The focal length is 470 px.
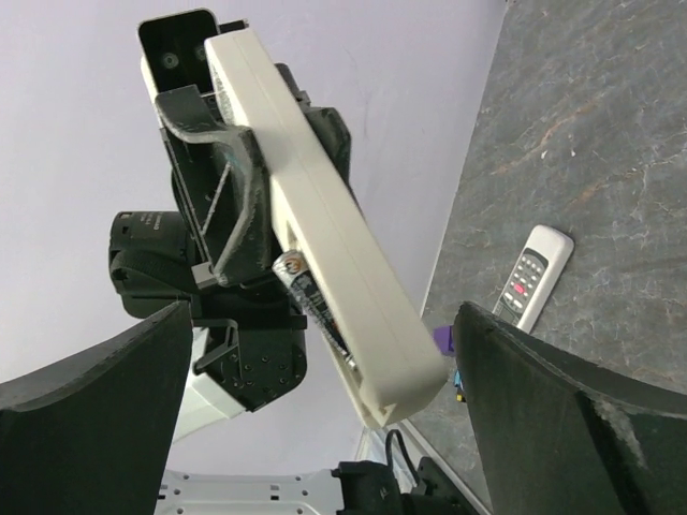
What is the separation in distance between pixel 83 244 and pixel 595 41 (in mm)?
698

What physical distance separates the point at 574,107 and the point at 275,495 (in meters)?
0.506

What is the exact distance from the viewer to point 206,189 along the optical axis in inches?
8.18

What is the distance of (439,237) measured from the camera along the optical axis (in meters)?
0.761

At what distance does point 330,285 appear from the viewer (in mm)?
119

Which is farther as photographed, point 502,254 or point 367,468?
point 502,254

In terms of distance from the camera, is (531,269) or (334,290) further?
(531,269)

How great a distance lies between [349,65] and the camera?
2.403 ft

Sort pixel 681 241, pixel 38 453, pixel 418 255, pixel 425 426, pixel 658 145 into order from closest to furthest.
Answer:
pixel 38 453
pixel 681 241
pixel 658 145
pixel 425 426
pixel 418 255

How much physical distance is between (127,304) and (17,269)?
18.74 inches

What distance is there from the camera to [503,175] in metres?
0.604

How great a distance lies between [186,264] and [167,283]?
16 millimetres

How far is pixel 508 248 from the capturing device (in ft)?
1.822

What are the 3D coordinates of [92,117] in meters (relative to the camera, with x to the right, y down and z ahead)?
(-0.356, -0.199, 0.643)

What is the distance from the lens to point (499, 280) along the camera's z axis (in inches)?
21.83

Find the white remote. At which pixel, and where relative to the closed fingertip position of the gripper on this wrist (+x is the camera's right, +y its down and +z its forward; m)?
(325, 231), offset (0.002, -0.024, -0.022)

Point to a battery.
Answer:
(309, 292)

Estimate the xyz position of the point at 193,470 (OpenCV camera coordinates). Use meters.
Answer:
(-0.243, 0.345, 0.738)

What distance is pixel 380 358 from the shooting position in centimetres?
10.9
